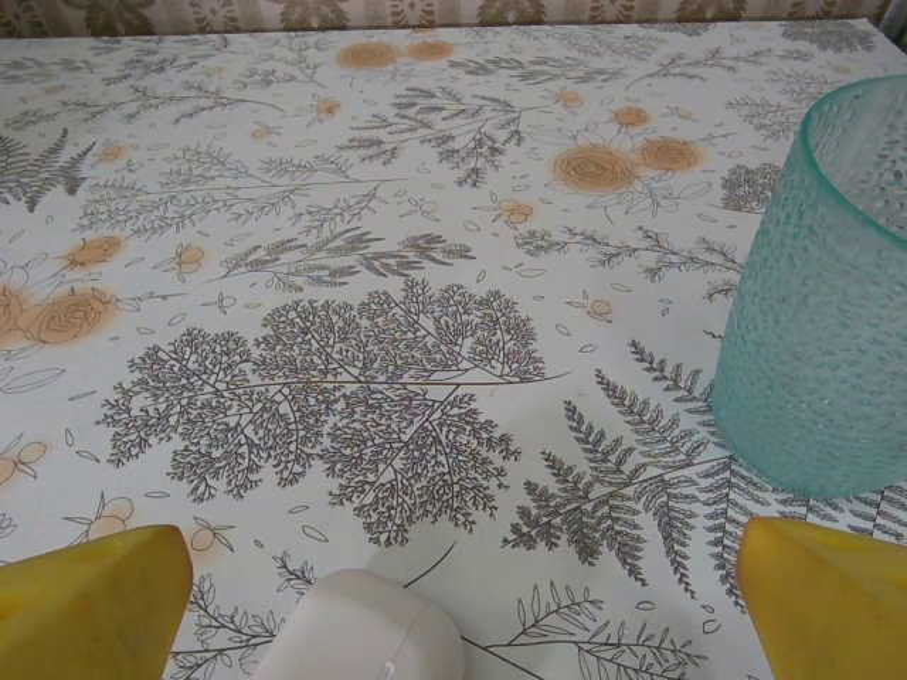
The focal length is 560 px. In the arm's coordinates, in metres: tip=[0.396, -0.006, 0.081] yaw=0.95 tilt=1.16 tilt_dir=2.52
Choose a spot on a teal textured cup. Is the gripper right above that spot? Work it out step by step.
Teal textured cup: at (822, 284)
Going straight down, the gripper lands at: (469, 643)
Error right in the image ≈ 0.075 m
Error up in the image ≈ 0.046 m
Image right, in the arm's axes = (cos(yaw), sin(yaw)) = (cos(0.95), sin(0.95)) = (0.582, 0.813)
Image up, in the arm's axes = (-sin(yaw), cos(yaw)) = (-0.813, 0.582)
Move = error right × image right + error up × image up = 0.075 × (0.582, 0.813) + 0.046 × (-0.813, 0.582) = (0.006, 0.088) m
New position = tip + move = (0.396, -0.006) + (0.006, 0.088) = (0.402, 0.082) m
Distance to move = √(0.006² + 0.088²) = 0.088 m
Lined up (within 0.02 m)? 0.088 ≥ 0.02, so no
